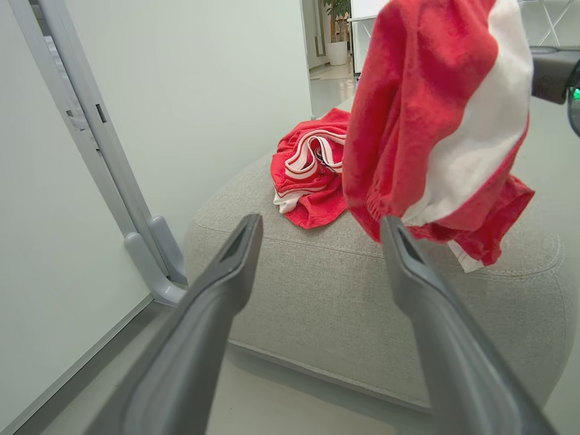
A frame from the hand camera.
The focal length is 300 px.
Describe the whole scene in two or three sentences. A grey gripper's two fingers reach towards a rounded, light grey padded seat with red and white cloth items on it. One red and white cloth hangs in the air at the right, held up by something dark at the edge of the view. Pale panels stand to the left, and a potted plant is visible in the background.
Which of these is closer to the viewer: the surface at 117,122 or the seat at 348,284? the seat at 348,284
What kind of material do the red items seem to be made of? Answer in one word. Fabric
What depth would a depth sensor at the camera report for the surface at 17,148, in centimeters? 47.4 cm
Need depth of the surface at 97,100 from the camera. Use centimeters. 57.7 cm
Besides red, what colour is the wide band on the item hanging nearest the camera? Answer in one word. White
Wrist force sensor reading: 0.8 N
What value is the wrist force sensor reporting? The wrist force sensor is reporting 0.8 N.
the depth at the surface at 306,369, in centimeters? 46.2 cm
